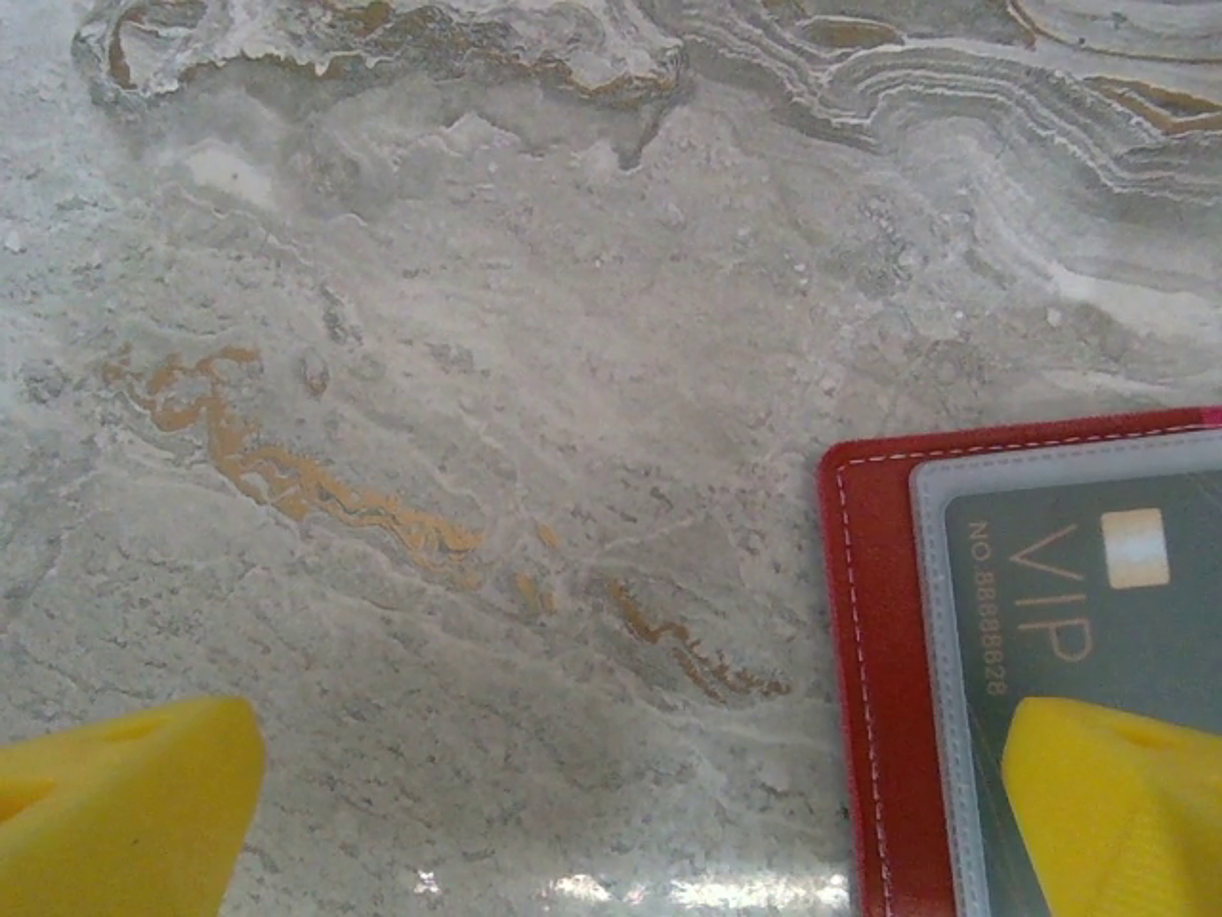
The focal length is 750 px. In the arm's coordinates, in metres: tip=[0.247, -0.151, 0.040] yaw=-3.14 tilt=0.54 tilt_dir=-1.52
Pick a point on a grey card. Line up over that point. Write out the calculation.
Grey card: pixel (1070, 595)
Where the gripper would land: (636, 693)
Error right in the image ≈ 0.064 m
Error up in the image ≈ 0.016 m
Image right, in the arm's axes = (cos(yaw), sin(yaw)) = (cos(-3.14), sin(-3.14)) = (-1.000, -0.002)
Image up, in the arm's axes = (-sin(yaw), cos(yaw)) = (0.002, -1.000)
Move = error right · image right + error up · image up = 0.064 · (-1.000, -0.002) + 0.016 · (0.002, -1.000) = (-0.064, -0.016) m
Goal = tip + move = (0.247, -0.151) + (-0.064, -0.016) = (0.183, -0.167) m
Length of the move = √((-0.064)² + (-0.016)²) = 0.066 m
Lined up to begin with (within 0.02 m)? 0.066 ≥ 0.02, so no
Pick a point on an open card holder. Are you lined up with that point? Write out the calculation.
Open card holder: pixel (867, 688)
Where the gripper would land: (636, 693)
Error right in the image ≈ 0.035 m
Error up in the image ≈ 0.002 m
Image right, in the arm's axes = (cos(yaw), sin(yaw)) = (cos(-3.14), sin(-3.14)) = (-1.000, -0.002)
Image up, in the arm's axes = (-sin(yaw), cos(yaw)) = (0.002, -1.000)
Move = error right · image right + error up · image up = 0.035 · (-1.000, -0.002) + 0.002 · (0.002, -1.000) = (-0.035, -0.002) m
Goal = tip + move = (0.247, -0.151) + (-0.035, -0.002) = (0.212, -0.153) m
Length of the move = √((-0.035)² + (-0.002)²) = 0.035 m
Lined up (within 0.02 m)? 0.035 ≥ 0.02, so no
